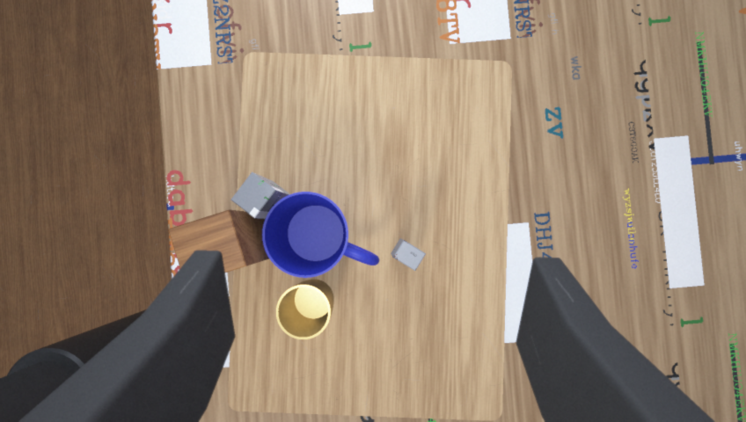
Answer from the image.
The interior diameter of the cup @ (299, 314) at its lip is 4.3 cm.
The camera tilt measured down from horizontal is 88 deg.
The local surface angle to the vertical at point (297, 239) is 90 deg.
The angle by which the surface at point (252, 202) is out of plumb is 90 deg.
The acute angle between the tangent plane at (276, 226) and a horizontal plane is 84 deg.
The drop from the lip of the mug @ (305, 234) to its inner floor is 7.1 cm.
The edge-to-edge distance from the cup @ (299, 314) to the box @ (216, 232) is 3.3 cm.
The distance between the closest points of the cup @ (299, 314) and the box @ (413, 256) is 6.6 cm.
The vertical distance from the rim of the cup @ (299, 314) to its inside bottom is 6.8 cm.
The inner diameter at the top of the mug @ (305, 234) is 7.0 cm.
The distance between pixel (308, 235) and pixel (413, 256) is 11.8 cm.
